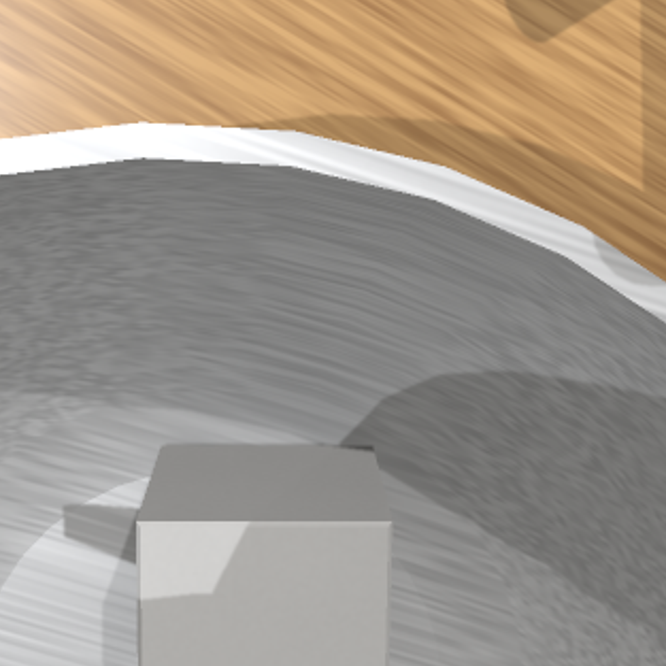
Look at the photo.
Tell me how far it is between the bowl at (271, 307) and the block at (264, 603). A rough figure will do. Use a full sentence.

Measured point to point, the bowl at (271, 307) and the block at (264, 603) are 3 cm apart.

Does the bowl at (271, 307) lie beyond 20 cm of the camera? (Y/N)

N

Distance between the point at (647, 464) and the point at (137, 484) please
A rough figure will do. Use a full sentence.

The real-world distance between the point at (647, 464) and the point at (137, 484) is approximately 6 cm.

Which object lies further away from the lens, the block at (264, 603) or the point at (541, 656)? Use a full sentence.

Comparing the point at (541, 656) and the block at (264, 603), the more distant object is the point at (541, 656).

